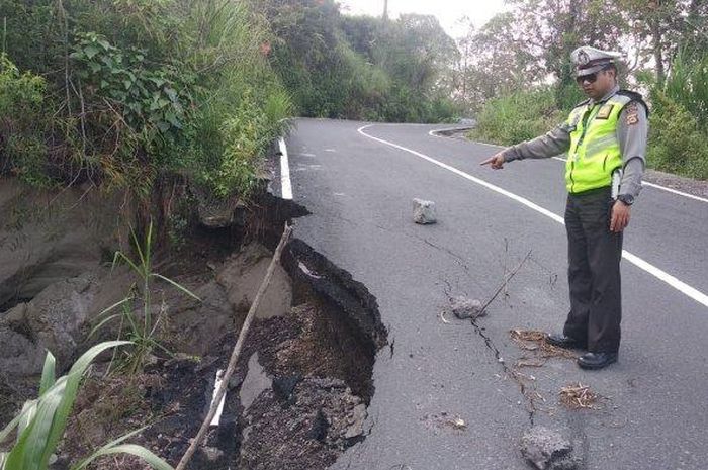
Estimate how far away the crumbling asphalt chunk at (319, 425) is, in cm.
328.1
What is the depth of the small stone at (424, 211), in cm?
646.5
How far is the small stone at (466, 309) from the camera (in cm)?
428.5
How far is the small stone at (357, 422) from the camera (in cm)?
319.3
